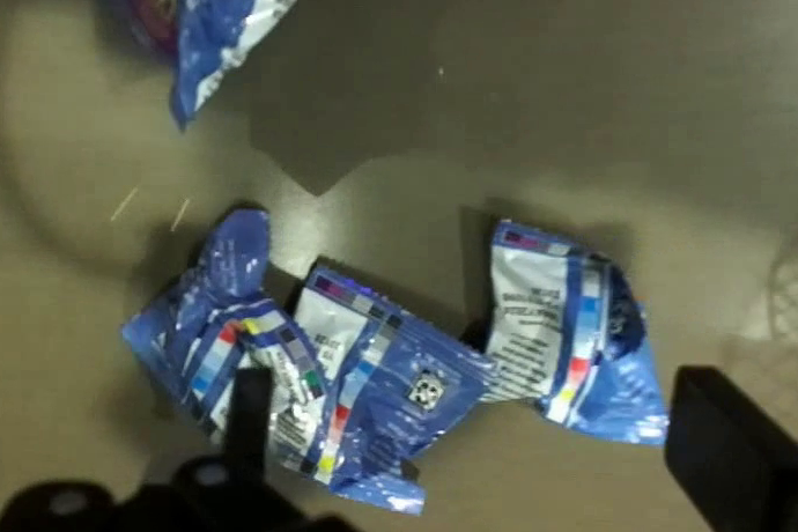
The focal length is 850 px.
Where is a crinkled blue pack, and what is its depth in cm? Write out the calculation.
Location: (566, 345)
Edges: (491, 328), (645, 336)
Size in pixels = √((645 − 491)² + (336 − 328)²) = 154 px
Real size ≈ 4.8 cm
Distance from the camera = focal length × real size ÷ size in pixels = 850 × 4.8 ÷ 154 = 26.5 cm
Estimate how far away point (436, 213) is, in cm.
27.7
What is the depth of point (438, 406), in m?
0.282
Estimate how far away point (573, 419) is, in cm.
28.9
